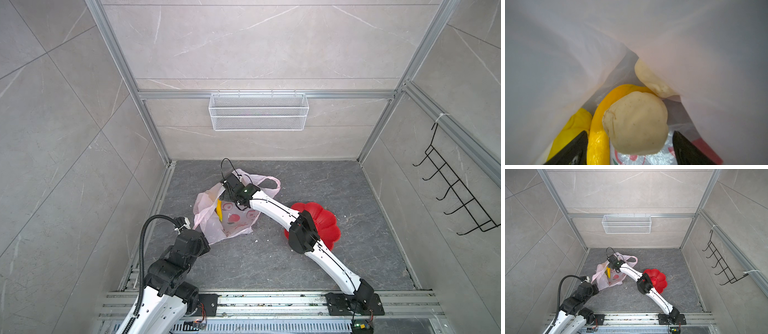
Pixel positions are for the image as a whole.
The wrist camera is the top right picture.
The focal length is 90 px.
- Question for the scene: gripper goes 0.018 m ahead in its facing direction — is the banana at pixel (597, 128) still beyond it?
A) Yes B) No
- A
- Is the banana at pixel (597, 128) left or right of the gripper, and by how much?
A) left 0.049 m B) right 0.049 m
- A
